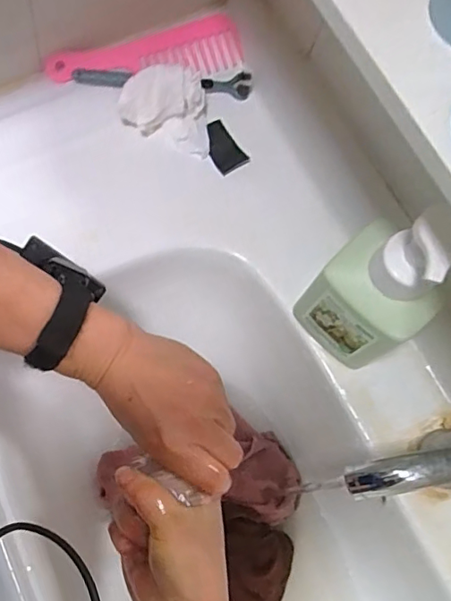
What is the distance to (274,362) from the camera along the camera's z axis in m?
0.61

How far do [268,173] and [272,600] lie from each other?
447 mm

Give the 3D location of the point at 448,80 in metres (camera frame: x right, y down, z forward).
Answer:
(0.110, -0.111, 0.337)

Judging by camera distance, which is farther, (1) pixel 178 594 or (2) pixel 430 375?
(2) pixel 430 375

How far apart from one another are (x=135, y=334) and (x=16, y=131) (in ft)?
0.98

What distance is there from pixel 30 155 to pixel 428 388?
0.46 metres

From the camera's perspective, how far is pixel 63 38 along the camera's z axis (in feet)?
1.92

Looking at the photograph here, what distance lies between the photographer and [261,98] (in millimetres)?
621

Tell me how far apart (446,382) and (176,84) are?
38.3cm

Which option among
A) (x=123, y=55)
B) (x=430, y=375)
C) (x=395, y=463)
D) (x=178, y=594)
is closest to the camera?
(x=178, y=594)

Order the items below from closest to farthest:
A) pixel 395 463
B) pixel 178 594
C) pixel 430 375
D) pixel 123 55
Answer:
pixel 178 594 < pixel 395 463 < pixel 430 375 < pixel 123 55

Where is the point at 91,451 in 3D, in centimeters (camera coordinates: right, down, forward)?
(-14.8, 16.6, 53.7)

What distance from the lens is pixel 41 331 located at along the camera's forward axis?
33.7 centimetres

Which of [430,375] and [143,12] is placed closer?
[430,375]

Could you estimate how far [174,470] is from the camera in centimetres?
35.7

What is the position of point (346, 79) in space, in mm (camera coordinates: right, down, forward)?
(100, -198, 572)

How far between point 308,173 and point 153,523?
382mm

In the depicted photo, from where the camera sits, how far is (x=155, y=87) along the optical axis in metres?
0.56

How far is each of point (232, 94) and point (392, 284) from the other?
0.31m

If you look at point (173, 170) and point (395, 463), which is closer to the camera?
point (395, 463)

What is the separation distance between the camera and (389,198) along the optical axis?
537 mm

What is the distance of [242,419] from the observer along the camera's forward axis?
2.032 ft

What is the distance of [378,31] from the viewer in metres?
0.35
